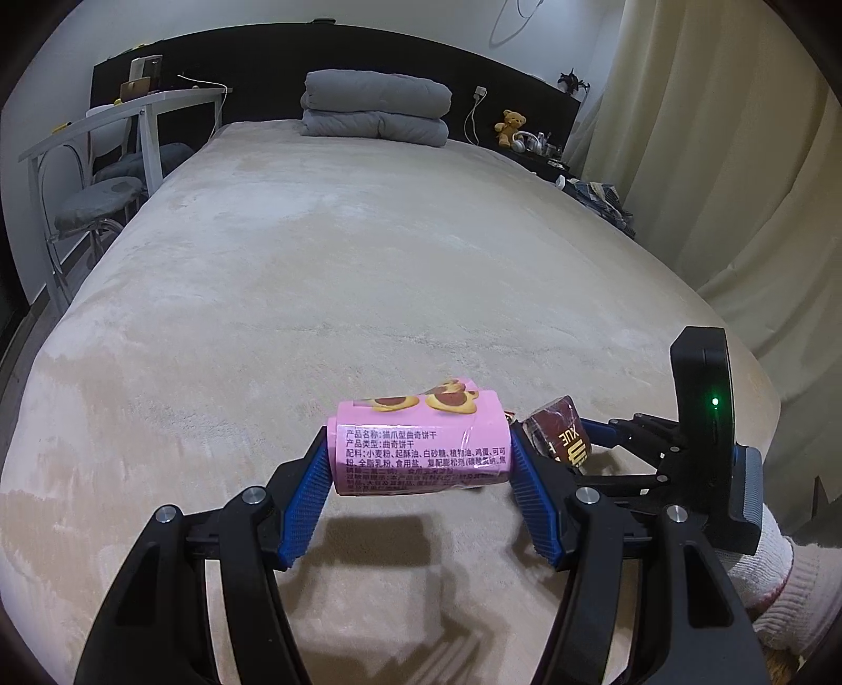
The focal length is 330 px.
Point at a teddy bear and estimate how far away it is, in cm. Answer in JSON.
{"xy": [511, 127], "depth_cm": 158.6}
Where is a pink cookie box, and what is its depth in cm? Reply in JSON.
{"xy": [418, 448], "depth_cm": 9.9}
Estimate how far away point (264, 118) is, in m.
1.171
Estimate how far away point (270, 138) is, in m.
0.889
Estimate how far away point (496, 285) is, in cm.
39.4
